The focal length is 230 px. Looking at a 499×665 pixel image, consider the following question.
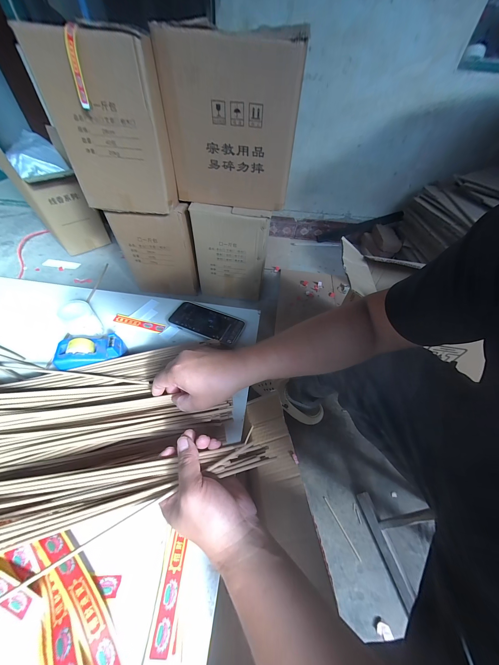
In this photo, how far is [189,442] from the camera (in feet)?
0.926

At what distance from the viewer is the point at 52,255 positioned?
4.472 feet

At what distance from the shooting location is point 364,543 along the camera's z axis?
23.84 inches

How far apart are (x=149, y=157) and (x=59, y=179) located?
0.733m

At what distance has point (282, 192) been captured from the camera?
0.863 meters

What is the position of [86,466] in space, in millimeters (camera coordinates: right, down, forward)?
(-223, 183, 313)

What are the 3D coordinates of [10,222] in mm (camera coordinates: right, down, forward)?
(-1710, -785, 1639)

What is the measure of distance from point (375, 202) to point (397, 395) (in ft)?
4.648

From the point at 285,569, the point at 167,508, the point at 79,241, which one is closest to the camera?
the point at 285,569

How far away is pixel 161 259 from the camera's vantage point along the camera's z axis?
1047 mm

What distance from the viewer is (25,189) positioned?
1143 millimetres

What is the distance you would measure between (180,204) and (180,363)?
33.88 inches

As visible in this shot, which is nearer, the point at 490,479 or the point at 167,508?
the point at 167,508

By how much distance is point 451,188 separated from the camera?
1.140 meters

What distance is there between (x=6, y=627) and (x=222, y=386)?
12.36 inches

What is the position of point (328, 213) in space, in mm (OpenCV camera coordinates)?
(502, -757, 1454)

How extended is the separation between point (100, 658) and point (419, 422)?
48.9 centimetres

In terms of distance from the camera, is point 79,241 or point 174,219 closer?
point 174,219

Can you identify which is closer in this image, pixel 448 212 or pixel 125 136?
pixel 125 136

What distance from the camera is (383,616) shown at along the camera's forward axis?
1.724 feet

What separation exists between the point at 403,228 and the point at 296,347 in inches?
55.41

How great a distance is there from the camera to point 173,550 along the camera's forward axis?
27.2 centimetres

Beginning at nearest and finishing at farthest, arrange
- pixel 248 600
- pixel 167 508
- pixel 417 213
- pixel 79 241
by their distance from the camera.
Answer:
pixel 248 600
pixel 167 508
pixel 417 213
pixel 79 241
